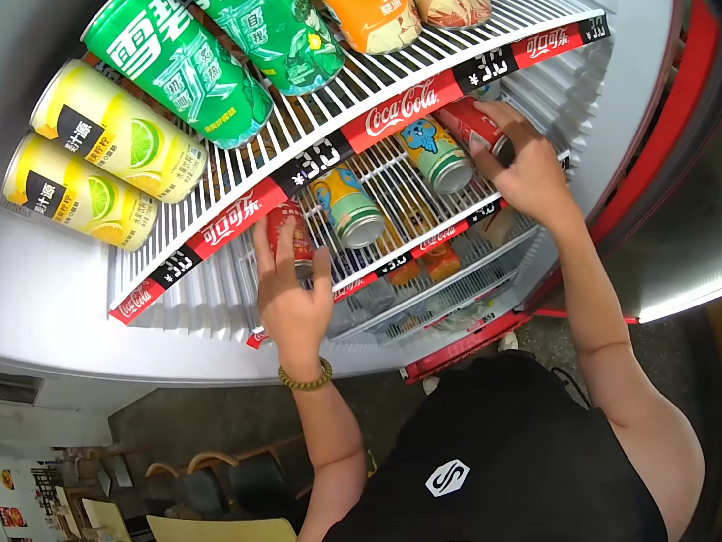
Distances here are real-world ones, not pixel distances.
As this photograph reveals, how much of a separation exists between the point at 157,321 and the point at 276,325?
0.138 m

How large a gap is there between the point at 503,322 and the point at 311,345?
3.420 feet

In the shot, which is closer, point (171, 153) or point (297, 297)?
point (171, 153)

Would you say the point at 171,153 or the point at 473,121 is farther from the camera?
the point at 473,121

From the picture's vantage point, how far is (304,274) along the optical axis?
1.224 ft

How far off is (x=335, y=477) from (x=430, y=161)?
0.418 metres

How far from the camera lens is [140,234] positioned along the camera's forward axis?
0.658ft

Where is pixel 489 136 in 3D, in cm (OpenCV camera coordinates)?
(14.3, -14.5, 28.6)

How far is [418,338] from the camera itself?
1.250 m

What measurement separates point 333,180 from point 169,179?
0.205 m

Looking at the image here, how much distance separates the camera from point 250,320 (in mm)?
405

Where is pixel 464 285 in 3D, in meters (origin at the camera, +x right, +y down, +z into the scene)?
(0.365, 0.051, 1.016)

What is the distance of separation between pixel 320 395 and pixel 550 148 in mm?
401

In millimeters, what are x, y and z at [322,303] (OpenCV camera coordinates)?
(-43, 36, 338)

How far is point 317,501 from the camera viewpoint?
0.304 m

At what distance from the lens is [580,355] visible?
32.9 centimetres

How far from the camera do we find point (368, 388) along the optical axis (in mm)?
1529

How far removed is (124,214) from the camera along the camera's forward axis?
180 mm

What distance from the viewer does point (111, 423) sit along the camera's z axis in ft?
6.964

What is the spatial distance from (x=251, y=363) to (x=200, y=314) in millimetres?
102
